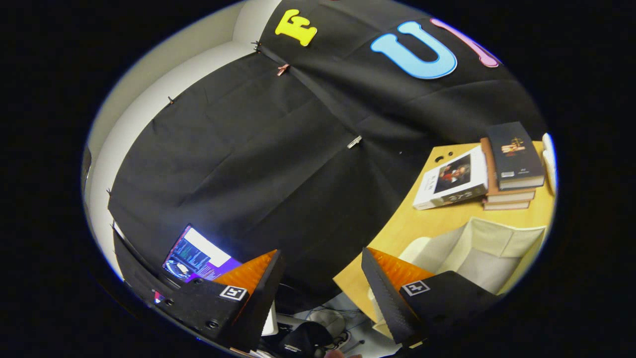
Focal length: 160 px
The direct distance between the cloth wall at pixel column 258, row 164 and point column 307, row 292 works out to 96.7 centimeters.
From the viewpoint of this photo, point column 243, row 125 is 75.4 centimeters away.
The real-world distance between point column 334, row 262 and point column 426, row 156 is approximately 87.9 centimeters.
In camera coordinates, the cloth wall at pixel column 258, row 164 has a depth of 78.7 centimeters.
From the lens, point column 232, row 236 is about 75.3 centimeters away.
